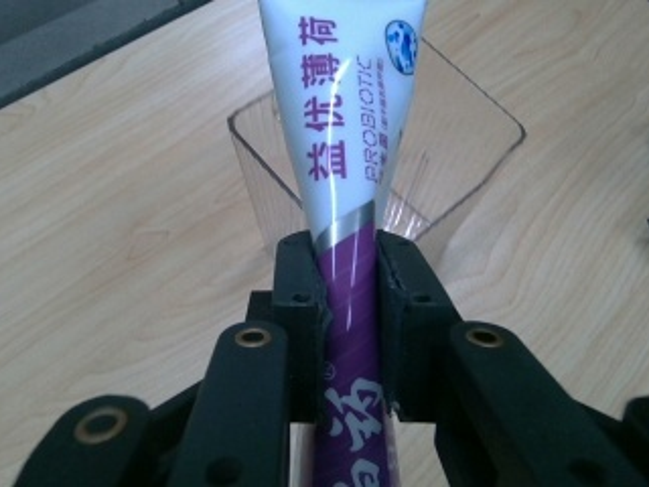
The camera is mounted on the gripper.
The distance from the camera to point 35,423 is 23 cm.
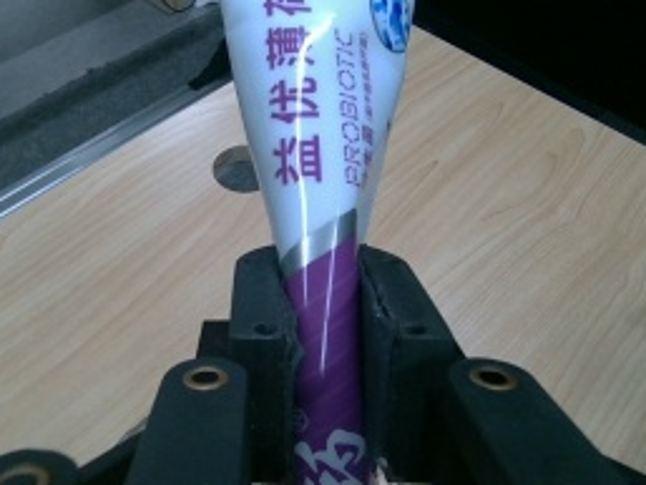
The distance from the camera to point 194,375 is 7 cm.
